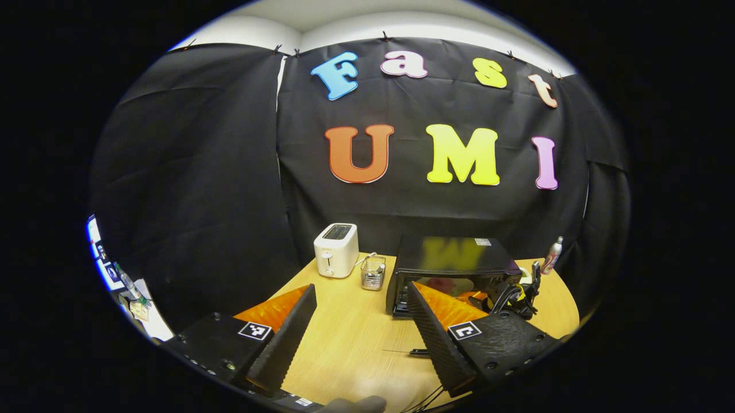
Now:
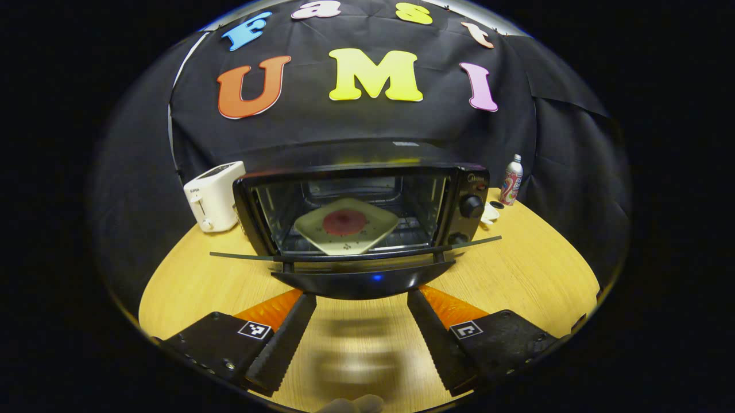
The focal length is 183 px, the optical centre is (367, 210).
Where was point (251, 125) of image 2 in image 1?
[360, 191]
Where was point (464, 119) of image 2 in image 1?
[529, 199]
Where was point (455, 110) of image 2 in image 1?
[523, 192]
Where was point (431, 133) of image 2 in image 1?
[502, 215]
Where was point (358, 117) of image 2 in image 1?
[447, 198]
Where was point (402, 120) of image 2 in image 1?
[481, 202]
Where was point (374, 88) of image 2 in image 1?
[462, 172]
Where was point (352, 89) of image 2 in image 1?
[446, 172]
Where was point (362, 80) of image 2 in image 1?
[453, 163]
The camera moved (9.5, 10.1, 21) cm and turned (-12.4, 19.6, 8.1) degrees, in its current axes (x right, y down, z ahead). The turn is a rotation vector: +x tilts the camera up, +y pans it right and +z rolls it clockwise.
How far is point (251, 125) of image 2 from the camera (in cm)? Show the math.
Same point in image 1: (360, 191)
Lens distortion: too large to triangulate
Depth by eye ≈ 46.5 cm
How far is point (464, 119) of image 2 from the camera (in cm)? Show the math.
Same point in image 1: (529, 199)
Lens distortion: too large to triangulate
Depth by eye ≈ 54.9 cm
